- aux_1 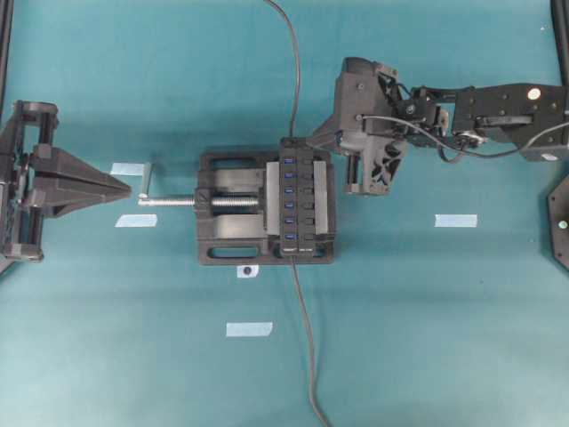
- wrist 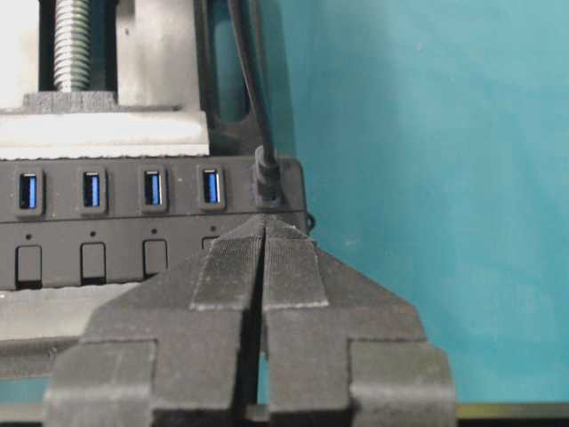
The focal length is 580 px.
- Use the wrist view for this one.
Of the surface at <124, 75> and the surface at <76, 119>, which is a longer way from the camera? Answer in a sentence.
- Out of the surface at <124, 75> and the surface at <76, 119>, the one further from the camera is the surface at <124, 75>.
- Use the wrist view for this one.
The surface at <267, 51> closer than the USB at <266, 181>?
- No
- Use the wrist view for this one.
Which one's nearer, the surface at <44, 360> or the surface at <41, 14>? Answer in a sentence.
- Comparing the surface at <44, 360> and the surface at <41, 14>, the smaller distance from the camera belongs to the surface at <44, 360>.
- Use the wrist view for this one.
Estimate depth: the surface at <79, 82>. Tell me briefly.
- The surface at <79, 82> sits 22.4 centimeters from the camera.
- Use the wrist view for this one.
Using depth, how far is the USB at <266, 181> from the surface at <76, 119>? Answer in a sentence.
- A straight line from the USB at <266, 181> to the surface at <76, 119> would be 7.4 centimeters long.
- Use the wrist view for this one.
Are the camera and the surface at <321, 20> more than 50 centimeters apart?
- No
